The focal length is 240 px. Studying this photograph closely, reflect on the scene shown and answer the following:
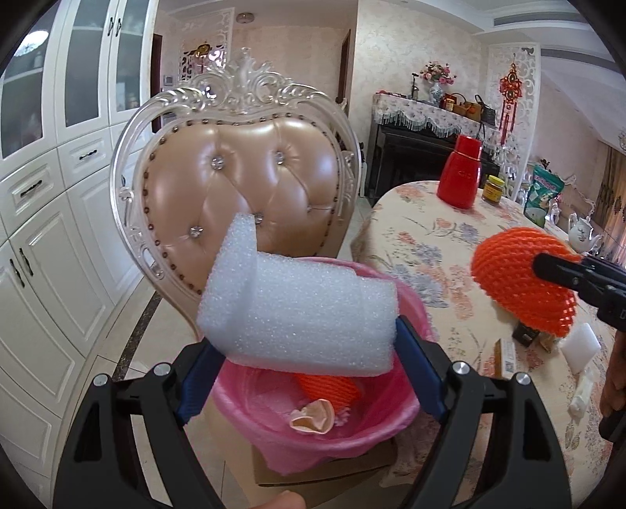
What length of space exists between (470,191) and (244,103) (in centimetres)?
68.5

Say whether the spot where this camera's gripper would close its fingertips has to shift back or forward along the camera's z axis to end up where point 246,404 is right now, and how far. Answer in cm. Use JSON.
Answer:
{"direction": "forward", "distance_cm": 14.3}

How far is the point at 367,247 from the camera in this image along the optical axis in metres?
0.46

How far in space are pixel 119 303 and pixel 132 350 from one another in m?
0.33

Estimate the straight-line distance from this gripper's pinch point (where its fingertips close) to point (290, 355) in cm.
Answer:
3.7

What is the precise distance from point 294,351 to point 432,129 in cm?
272.1

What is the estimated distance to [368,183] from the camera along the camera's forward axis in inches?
100.63

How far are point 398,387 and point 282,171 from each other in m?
0.41

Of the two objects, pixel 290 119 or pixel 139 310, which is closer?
pixel 290 119

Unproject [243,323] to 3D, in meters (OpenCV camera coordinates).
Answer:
(-0.027, 0.026, 0.090)

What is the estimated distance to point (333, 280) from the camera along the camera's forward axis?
11.4 centimetres

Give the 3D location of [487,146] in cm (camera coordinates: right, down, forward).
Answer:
(206.7, -131.3, 205.6)

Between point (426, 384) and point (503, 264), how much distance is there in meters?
0.14

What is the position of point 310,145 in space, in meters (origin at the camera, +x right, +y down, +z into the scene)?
(-0.003, -0.235, 0.468)

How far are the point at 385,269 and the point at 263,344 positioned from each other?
1.054 ft

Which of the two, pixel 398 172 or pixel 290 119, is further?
pixel 398 172

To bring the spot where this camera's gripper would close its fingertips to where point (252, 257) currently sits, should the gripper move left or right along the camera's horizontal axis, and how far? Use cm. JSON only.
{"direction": "left", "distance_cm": 2.2}

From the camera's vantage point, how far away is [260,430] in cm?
14.5

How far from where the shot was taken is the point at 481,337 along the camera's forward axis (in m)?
0.27

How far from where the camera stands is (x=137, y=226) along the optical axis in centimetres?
33.2

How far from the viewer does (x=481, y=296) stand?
1.105 feet

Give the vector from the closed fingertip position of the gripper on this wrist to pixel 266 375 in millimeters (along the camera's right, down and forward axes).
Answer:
(-72, 153, 218)

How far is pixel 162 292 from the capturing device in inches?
15.74

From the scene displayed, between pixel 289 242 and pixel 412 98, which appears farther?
pixel 412 98

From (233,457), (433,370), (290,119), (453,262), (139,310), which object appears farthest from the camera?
(139,310)

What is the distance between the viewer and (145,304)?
3.824 feet

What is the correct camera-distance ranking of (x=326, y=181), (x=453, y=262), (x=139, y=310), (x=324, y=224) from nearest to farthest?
(x=453, y=262), (x=326, y=181), (x=324, y=224), (x=139, y=310)
